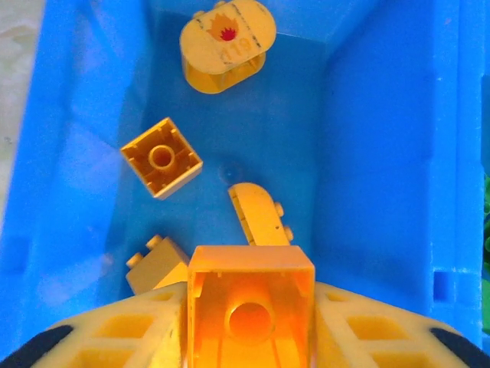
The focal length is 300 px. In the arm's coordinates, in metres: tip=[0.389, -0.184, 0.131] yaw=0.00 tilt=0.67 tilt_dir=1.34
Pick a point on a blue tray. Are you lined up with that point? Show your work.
Blue tray: pixel (356, 126)
Where the gripper would land if lowered vertically: (248, 277)
Gap right in the image ≈ 0.072 m
Gap up in the image ≈ 0.074 m
Image right, in the arm's axes = (cos(yaw), sin(yaw)) = (cos(0.00), sin(0.00)) = (1.000, 0.000)
Image up, in the arm's axes = (-sin(yaw), cos(yaw)) = (0.000, 1.000)
Move = gap right · image right + gap up · image up = 0.072 · (1.000, 0.000) + 0.074 · (0.000, 1.000) = (0.072, 0.074) m
Target = tip + move = (0.389, -0.184) + (0.072, 0.074) = (0.461, -0.110) m
Length of the move = √(0.072² + 0.074²) = 0.103 m
Lined up (within 0.02 m)? 0.103 ≥ 0.02, so no
